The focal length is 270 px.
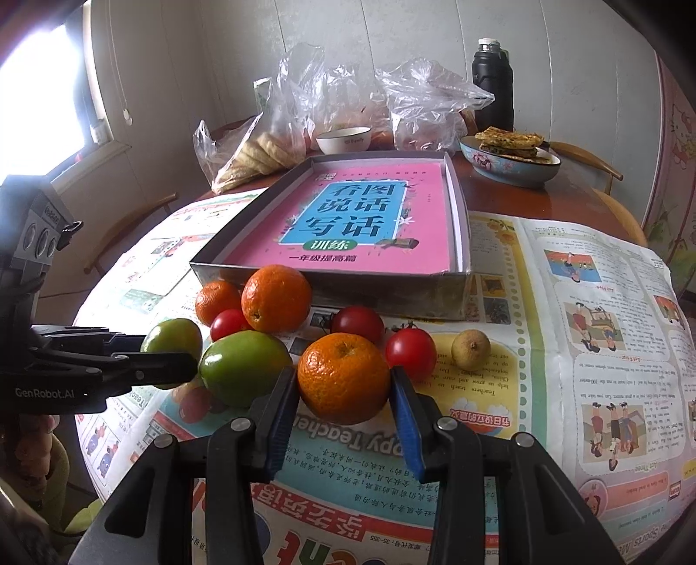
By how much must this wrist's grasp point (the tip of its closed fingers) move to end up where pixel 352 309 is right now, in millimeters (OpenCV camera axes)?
(3, -33, 29)

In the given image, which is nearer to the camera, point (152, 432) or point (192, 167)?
point (152, 432)

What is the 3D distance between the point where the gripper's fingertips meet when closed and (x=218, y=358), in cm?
6.9

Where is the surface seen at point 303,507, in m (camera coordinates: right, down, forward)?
(-0.020, 0.098, 0.100)

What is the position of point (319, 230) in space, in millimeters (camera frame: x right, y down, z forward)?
(-26, -75, 264)

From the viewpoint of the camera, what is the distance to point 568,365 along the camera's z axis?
0.125 m

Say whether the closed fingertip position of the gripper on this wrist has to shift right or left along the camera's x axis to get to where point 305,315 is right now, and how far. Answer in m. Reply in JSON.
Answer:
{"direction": "left", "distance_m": 0.025}

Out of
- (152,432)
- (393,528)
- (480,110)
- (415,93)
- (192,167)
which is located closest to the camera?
(393,528)

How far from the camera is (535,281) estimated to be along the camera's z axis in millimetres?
181

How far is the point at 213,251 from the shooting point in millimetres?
235

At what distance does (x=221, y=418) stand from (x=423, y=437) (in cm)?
12.6

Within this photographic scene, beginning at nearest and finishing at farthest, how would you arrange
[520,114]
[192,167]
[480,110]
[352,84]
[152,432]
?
1. [152,432]
2. [352,84]
3. [480,110]
4. [520,114]
5. [192,167]

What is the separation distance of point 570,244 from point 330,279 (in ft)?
0.847

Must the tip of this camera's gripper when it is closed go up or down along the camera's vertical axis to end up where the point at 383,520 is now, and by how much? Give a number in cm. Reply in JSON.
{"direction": "down", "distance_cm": 6.2}

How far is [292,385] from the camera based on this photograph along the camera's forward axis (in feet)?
0.342

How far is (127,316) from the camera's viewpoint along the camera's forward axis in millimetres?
237

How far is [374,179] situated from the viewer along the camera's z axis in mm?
351

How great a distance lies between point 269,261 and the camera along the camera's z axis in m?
0.236

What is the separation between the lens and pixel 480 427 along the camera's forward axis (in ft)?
0.381

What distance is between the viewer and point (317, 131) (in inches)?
20.46

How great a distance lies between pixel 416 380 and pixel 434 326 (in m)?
0.049

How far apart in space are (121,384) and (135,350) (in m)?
0.062

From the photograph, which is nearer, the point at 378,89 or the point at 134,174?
the point at 378,89

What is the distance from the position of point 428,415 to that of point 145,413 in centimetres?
19.4

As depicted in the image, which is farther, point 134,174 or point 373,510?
point 134,174

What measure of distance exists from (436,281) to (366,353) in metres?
0.067

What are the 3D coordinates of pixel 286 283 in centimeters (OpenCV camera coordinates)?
(-3.3, -1.2, 14.7)
